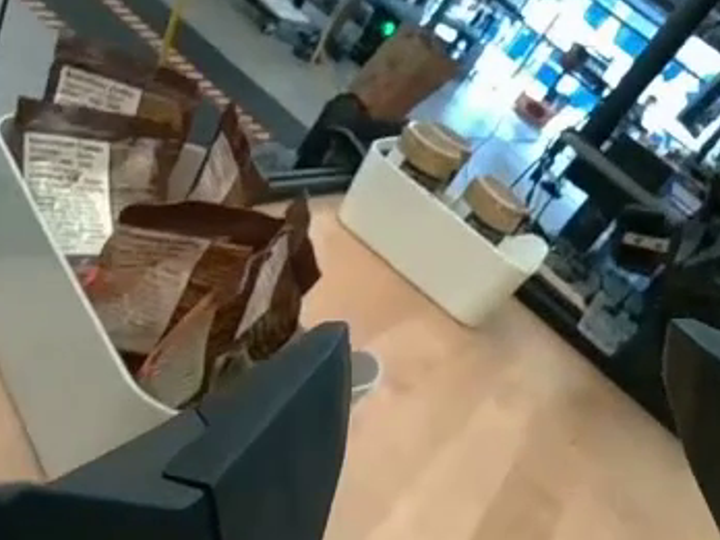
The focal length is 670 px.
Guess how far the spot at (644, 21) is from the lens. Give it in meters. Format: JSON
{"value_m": 4.214}
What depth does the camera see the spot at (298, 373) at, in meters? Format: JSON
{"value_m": 0.088}
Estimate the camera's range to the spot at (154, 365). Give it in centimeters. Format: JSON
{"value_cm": 29.9}
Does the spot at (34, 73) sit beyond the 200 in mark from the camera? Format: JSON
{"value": false}
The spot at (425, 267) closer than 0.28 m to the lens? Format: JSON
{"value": false}
